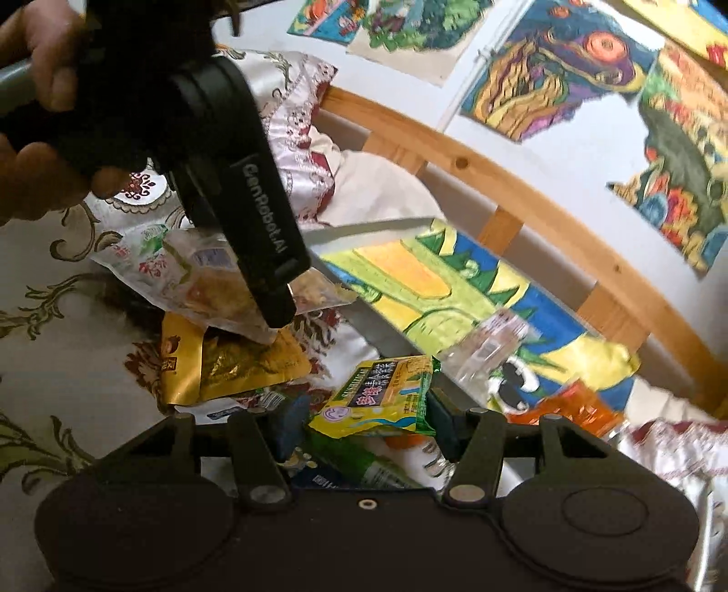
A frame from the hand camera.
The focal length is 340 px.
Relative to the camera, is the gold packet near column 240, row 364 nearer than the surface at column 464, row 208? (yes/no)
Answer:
yes
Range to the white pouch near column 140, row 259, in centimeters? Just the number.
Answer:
20.9
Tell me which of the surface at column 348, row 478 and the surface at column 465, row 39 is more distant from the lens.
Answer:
surface at column 465, row 39
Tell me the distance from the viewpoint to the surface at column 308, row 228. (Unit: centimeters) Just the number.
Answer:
40.9
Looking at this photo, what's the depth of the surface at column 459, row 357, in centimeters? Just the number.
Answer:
26.3
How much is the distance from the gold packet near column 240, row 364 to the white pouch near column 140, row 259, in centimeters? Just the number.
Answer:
11.4
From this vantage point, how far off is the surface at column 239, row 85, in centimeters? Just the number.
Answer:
7.8
